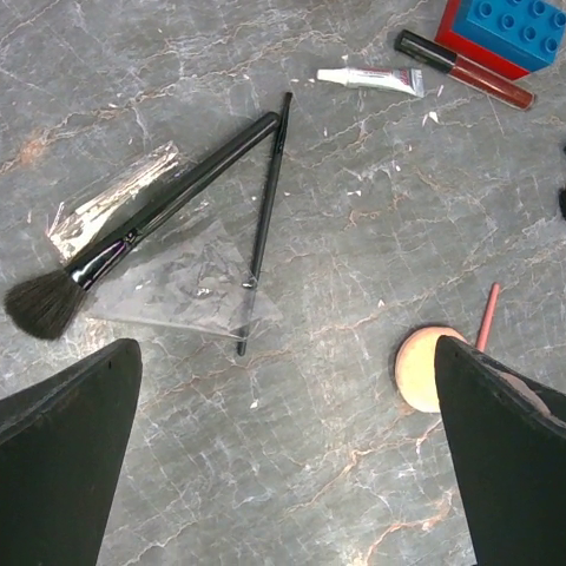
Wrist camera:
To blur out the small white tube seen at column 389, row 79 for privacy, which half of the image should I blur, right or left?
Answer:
Right
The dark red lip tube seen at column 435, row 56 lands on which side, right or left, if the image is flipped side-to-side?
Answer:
Left
